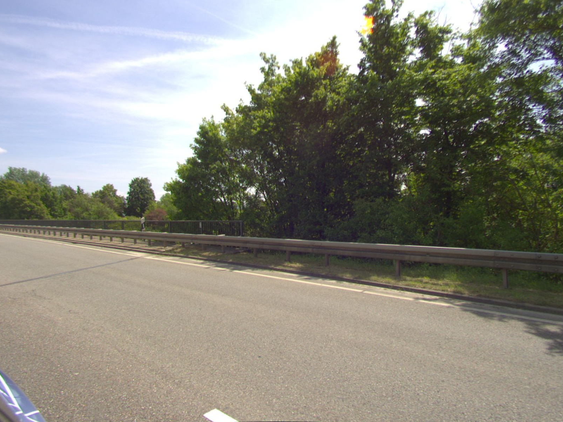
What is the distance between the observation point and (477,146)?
11.2 meters

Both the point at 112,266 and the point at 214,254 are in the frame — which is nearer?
the point at 112,266

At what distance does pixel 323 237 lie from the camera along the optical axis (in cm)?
1316

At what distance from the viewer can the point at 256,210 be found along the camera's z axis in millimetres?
16701

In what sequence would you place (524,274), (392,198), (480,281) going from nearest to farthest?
(524,274), (480,281), (392,198)

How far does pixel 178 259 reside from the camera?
12424 millimetres

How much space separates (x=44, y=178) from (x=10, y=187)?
1081 centimetres

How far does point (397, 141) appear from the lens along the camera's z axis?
37.7ft

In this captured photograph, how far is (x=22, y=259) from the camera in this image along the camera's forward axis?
14393 mm

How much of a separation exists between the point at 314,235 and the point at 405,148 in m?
4.47

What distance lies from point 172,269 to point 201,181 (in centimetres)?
780

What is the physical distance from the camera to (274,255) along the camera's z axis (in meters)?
9.72

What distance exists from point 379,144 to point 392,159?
1005 mm

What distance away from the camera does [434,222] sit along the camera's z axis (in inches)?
412

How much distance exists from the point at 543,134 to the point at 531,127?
83 centimetres

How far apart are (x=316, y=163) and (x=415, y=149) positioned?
11.0 feet

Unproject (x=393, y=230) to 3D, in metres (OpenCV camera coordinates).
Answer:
(3.17, 0.54, 9.94)

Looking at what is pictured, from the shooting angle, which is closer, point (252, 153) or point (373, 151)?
point (373, 151)

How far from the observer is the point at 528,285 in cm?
767

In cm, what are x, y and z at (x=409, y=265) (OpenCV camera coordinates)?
(261, 108, 721)

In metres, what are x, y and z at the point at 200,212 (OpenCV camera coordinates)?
(-4.18, 0.05, 18.13)

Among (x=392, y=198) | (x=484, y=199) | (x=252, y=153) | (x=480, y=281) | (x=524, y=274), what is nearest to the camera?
(x=524, y=274)

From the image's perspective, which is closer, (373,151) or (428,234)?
(428,234)
